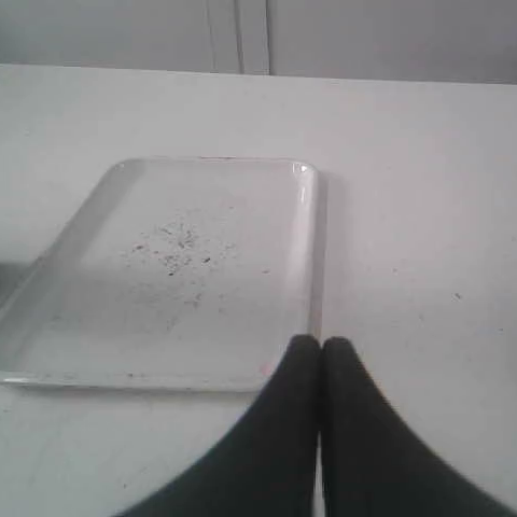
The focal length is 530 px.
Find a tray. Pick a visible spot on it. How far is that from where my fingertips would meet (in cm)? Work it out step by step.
Where the fingertips would meet: pixel (318, 376), depth ≈ 12.0 cm
Tray: pixel (306, 248), depth ≈ 40.5 cm
Forward = object depth − fingertip depth = 40.5 − 12.0 = 28.5 cm
Right of the fingertips ≈ -1.0 cm
Down from the fingertips ≈ -2.2 cm
Total distance = √(forward² + right² + down²) = √(28.5² + (-1.0)² + (-2.2)²) = 28.6 cm
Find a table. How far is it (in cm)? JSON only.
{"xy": [494, 215], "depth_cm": 44.6}
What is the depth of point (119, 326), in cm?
34.3
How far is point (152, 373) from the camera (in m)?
0.31
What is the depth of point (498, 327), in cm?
34.4
